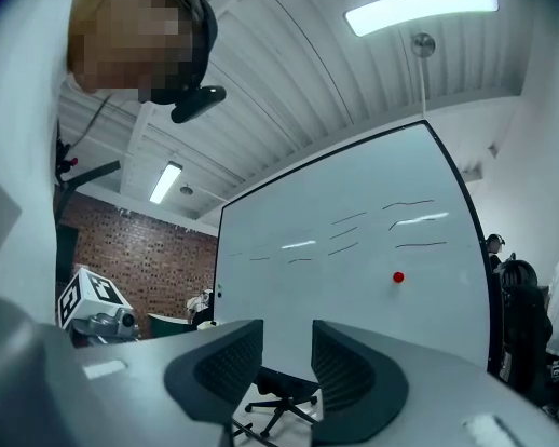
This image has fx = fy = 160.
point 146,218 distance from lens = 3.1 metres.
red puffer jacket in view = N.
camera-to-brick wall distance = 2.8 metres.
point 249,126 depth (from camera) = 1.9 metres.
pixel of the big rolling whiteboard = 351,282
